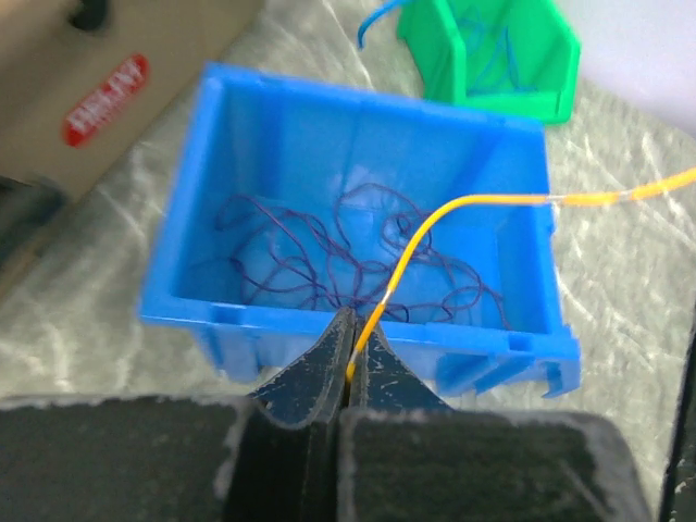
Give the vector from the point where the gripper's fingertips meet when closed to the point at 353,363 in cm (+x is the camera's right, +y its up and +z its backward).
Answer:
(-0.2, -0.3, 5.0)

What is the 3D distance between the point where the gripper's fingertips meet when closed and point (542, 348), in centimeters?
11.5

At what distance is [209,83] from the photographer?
0.261m

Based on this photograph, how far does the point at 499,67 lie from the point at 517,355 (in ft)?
1.193

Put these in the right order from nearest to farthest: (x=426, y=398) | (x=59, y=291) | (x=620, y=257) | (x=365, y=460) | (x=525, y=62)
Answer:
(x=365, y=460) < (x=426, y=398) < (x=59, y=291) < (x=620, y=257) < (x=525, y=62)

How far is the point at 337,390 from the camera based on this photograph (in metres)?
0.084

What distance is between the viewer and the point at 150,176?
359 mm

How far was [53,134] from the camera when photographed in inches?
10.77

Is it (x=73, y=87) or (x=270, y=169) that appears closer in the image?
(x=73, y=87)

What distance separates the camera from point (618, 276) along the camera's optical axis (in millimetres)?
381

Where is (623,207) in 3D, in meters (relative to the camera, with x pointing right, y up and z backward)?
(0.256, 0.050, -0.417)

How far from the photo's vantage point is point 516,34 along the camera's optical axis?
0.457 meters

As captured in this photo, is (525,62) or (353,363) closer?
(353,363)

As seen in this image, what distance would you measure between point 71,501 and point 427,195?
32.8 centimetres

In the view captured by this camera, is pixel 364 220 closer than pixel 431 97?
Yes

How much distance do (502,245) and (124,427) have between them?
355mm

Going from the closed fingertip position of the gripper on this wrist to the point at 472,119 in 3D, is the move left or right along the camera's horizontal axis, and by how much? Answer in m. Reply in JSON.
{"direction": "right", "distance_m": 0.072}

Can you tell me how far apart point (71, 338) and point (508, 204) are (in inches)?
12.23

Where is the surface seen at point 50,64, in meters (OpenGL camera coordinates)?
(-0.150, 0.099, -0.246)

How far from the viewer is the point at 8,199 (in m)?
0.173

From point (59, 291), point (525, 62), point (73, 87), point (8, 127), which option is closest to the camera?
point (8, 127)

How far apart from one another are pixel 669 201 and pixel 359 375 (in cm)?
46.3

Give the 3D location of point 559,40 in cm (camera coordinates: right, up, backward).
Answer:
(18.6, 19.4, -39.9)

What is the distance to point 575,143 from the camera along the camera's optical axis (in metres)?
0.445

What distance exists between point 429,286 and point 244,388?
0.485 feet

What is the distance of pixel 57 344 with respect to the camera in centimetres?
29.7

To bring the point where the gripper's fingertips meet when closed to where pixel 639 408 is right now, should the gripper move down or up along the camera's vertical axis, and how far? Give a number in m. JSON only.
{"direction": "down", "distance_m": 0.091}
